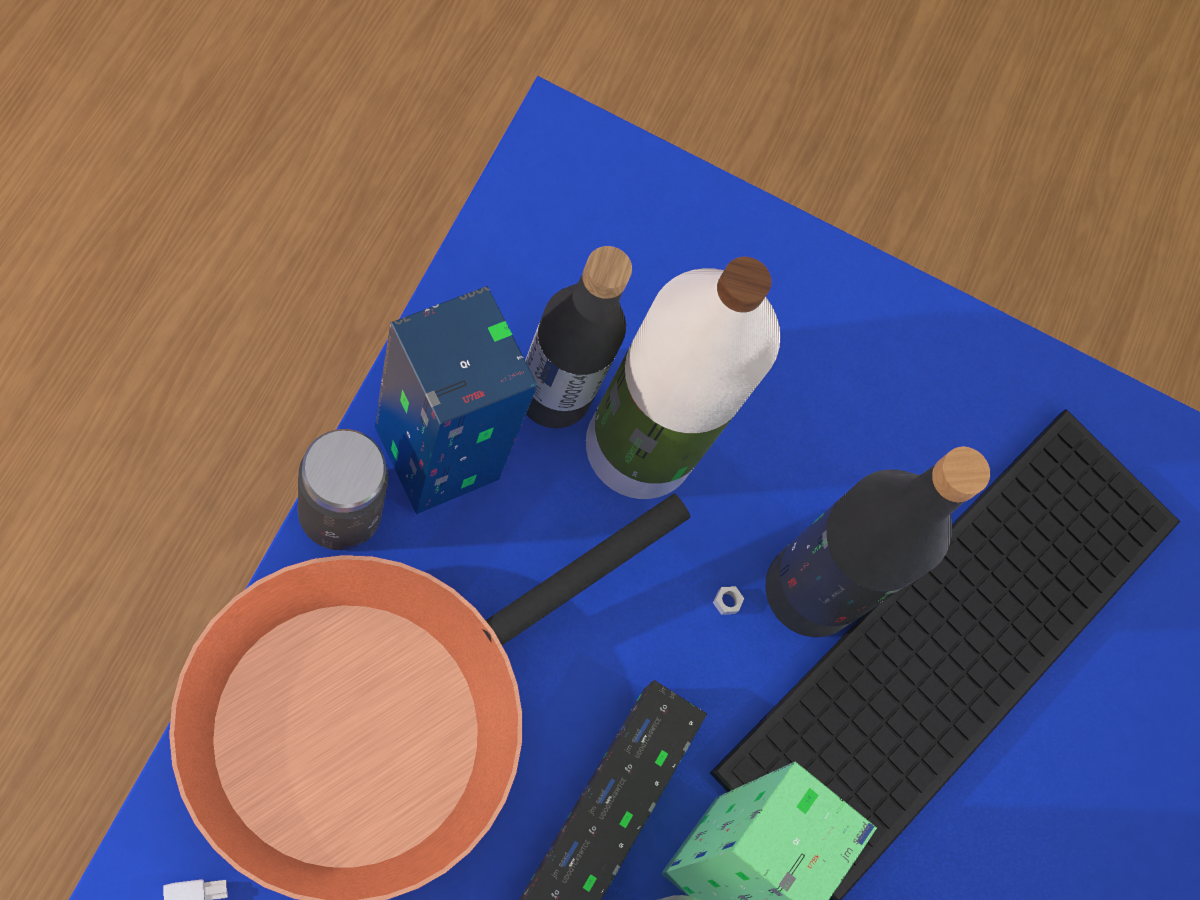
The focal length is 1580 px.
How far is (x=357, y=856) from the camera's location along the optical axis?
109.8 cm

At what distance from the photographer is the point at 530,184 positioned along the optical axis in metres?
1.297

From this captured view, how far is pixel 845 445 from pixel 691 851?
0.363m

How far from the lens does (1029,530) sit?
49.74 inches

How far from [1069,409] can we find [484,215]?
0.513 metres

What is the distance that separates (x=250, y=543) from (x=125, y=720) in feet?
0.804

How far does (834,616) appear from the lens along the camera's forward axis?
45.29 inches

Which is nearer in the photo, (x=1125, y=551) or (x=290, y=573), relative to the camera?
(x=290, y=573)

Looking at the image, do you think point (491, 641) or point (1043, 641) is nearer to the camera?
point (491, 641)

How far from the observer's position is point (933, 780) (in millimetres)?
1182

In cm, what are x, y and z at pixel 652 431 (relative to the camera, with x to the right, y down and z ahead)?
(3.6, -1.3, 109.5)

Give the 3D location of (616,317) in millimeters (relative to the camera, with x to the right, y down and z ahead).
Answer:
(11, -91, 1083)

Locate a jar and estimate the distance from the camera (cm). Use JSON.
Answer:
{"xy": [341, 489], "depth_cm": 107.2}

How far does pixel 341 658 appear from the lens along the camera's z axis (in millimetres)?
1140

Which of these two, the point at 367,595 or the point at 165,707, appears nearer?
the point at 367,595

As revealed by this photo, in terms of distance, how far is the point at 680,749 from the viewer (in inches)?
44.52

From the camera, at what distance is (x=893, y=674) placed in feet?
3.947

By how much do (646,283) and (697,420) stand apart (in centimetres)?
25.8
